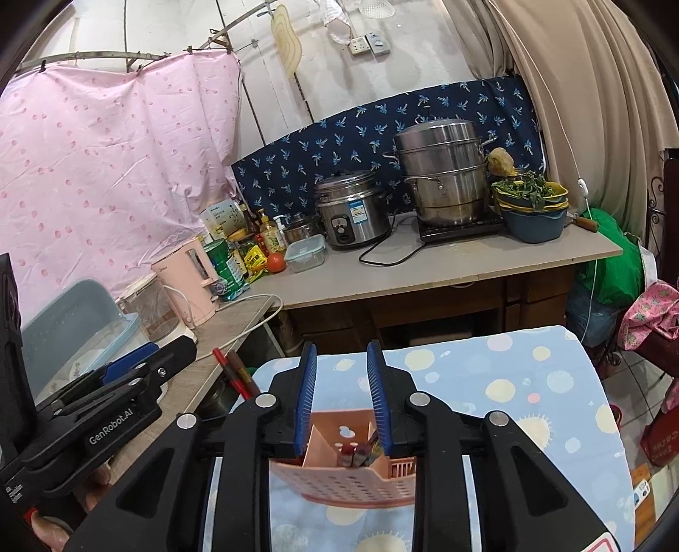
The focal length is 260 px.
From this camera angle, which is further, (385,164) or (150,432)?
(385,164)

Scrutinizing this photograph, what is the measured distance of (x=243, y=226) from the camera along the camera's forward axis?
1.248m

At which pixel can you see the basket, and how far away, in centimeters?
(340, 476), 18.8 centimeters

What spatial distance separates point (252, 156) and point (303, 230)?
480mm

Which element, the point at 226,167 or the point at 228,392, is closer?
the point at 228,392

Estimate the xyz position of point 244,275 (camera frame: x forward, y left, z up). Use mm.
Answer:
(1022, 393, 41)

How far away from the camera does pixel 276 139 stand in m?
1.151

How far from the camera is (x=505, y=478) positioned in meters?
0.041

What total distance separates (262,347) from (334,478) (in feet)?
2.185

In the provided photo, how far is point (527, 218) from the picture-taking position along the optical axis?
554mm

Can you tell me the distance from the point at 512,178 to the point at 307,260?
77.1 centimetres

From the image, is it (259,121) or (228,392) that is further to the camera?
(259,121)

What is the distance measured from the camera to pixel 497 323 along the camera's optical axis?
2.573 ft

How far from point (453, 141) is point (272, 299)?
696 millimetres

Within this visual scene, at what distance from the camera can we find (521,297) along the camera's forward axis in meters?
0.691

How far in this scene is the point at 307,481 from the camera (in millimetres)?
213

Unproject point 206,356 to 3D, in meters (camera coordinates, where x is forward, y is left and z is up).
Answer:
(0.554, 0.321, -0.169)

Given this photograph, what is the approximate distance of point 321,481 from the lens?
0.204 meters
